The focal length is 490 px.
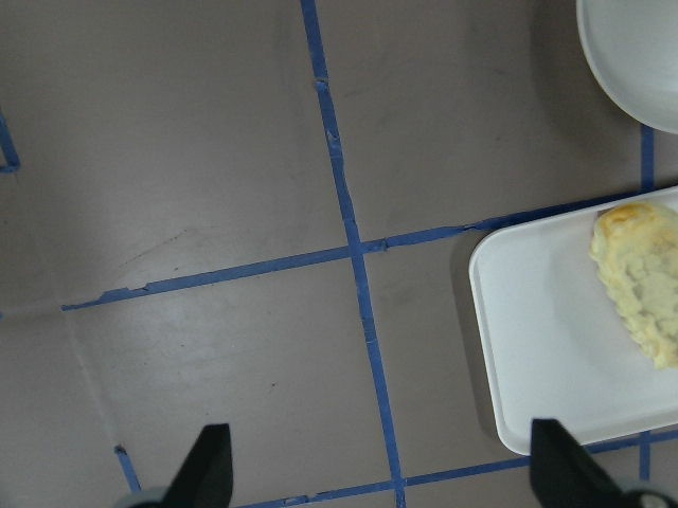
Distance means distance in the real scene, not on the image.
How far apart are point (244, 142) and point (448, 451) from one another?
0.332 m

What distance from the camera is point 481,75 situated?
361mm

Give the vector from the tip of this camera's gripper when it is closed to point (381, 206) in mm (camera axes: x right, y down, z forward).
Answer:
(20, -95, 229)

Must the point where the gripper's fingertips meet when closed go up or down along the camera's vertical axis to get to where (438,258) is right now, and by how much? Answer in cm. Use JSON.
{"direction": "up", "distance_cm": 5.4}

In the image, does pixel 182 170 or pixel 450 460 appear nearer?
pixel 182 170

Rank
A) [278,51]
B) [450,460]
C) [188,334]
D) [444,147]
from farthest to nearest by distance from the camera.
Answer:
[450,460] → [188,334] → [444,147] → [278,51]

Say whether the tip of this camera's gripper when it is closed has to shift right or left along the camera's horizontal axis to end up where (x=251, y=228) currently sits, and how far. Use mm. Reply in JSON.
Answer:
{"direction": "left", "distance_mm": 83}

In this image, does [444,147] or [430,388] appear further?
[430,388]

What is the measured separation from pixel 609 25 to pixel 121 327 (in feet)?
1.451

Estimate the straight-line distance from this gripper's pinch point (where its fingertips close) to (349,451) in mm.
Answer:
323

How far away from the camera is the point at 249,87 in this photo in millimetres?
360

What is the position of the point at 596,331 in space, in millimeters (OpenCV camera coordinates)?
(221, 67, 426)

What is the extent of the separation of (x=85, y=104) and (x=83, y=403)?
0.258 m

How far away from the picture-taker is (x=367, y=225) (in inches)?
15.47

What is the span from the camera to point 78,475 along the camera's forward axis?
1.508 feet

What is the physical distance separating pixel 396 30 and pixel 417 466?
0.379 m

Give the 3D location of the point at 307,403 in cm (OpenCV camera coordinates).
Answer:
(-3.0, 13.4, 44.1)

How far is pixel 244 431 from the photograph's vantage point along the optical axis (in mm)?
448

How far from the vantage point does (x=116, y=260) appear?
39.7 cm

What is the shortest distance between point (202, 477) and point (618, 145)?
0.387m

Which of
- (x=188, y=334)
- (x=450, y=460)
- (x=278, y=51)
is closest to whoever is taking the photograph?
(x=278, y=51)

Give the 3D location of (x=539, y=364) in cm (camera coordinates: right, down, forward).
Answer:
(17.5, 9.7, 43.3)

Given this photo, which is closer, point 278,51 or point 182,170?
point 278,51

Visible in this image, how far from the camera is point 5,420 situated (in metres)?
0.441

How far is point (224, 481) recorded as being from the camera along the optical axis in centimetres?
13.6

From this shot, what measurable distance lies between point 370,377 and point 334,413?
4.9 centimetres

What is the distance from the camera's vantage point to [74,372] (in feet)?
1.398
